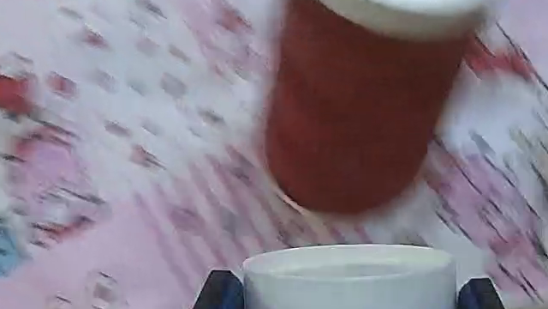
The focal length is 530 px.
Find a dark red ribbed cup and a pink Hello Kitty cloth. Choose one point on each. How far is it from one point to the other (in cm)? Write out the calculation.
Dark red ribbed cup: at (366, 75), depth ≈ 15.0 cm
Pink Hello Kitty cloth: at (0, 75), depth ≈ 23.5 cm
Offset in the image plane ≈ 19.2 cm
Depth offset = 23.5 - 15.0 = 8.5 cm
Total distance = √(offset in the image plane² + depth offset²) = √(19.2² + 8.5²) = 21.0 cm
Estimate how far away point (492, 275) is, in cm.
22.4
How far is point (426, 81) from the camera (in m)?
0.153
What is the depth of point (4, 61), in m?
0.241
